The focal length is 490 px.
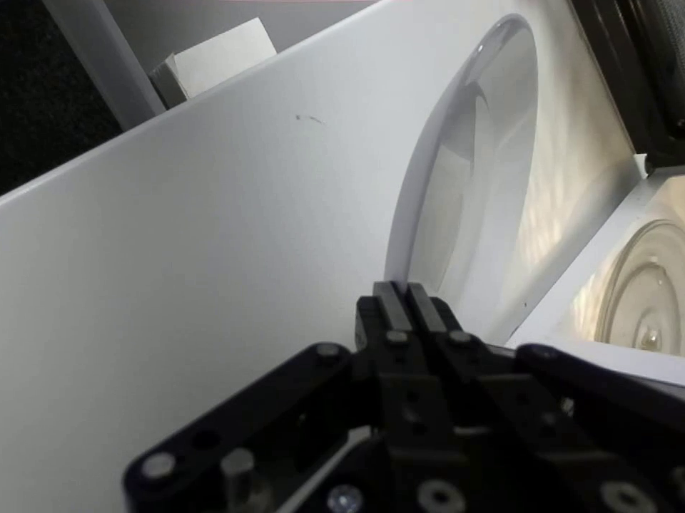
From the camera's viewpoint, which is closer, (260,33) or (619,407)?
(619,407)

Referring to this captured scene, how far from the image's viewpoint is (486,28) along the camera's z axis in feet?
1.385

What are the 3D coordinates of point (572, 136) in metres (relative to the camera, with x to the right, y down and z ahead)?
(0.233, -0.122, 0.518)

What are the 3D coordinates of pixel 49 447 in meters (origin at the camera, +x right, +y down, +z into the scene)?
(-0.141, 0.092, 0.225)

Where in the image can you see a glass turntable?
[656, 286]

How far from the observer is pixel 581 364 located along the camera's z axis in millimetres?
121

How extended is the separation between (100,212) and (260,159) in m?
0.097

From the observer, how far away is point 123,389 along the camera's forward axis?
0.246m

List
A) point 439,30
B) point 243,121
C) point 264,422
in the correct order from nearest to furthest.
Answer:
point 264,422 < point 243,121 < point 439,30

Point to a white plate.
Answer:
(472,164)

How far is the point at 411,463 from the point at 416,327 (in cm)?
6.8

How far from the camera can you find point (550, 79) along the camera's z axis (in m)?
0.490

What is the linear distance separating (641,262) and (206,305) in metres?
0.451

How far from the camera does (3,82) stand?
37.13 inches

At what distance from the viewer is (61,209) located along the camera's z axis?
224 millimetres

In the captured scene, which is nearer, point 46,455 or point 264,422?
point 264,422

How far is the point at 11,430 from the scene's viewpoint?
0.705 ft

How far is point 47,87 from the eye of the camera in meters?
0.990

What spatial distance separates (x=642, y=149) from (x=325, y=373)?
1.926 ft

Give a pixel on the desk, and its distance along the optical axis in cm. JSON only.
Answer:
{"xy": [140, 234], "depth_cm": 24.8}
